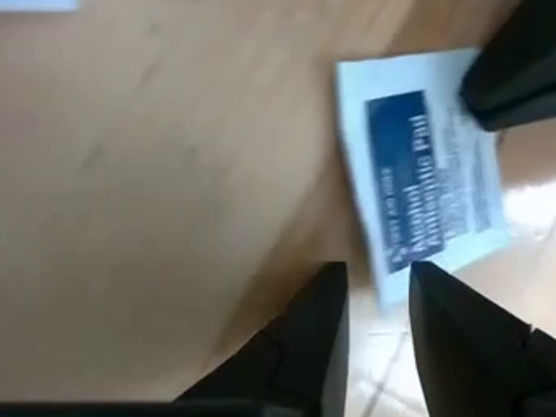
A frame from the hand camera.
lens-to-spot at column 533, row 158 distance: 0.14 m
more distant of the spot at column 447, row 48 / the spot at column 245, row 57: The spot at column 447, row 48
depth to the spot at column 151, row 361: 0.09 m
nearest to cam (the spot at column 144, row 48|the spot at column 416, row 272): The spot at column 144, row 48
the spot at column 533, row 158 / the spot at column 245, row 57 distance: 0.09 m
